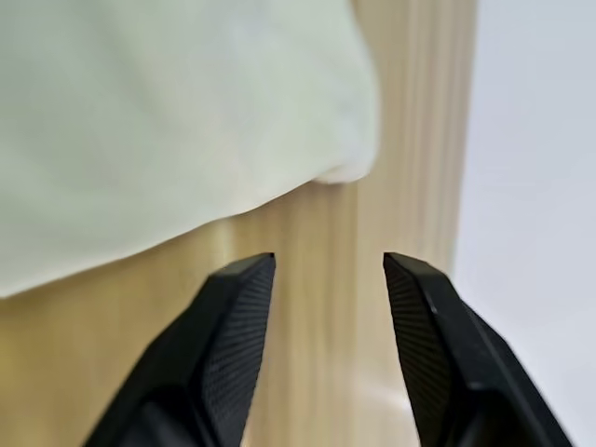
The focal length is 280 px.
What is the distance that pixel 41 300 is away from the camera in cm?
8.4

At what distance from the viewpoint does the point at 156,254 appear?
11.0 centimetres

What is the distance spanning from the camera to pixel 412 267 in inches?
3.11

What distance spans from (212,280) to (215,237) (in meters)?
0.063

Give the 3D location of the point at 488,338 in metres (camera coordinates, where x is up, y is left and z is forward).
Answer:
(-0.021, -0.039, 0.060)

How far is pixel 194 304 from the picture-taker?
66 mm

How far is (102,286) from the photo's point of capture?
9.7cm

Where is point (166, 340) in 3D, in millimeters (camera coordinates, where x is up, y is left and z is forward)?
(-22, 30, 60)

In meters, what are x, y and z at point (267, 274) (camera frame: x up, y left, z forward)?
(-0.012, 0.012, 0.094)

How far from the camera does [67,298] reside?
3.52 inches

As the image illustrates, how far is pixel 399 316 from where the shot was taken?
0.080m

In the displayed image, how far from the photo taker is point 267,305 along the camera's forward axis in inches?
3.75

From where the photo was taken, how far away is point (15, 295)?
0.079 meters
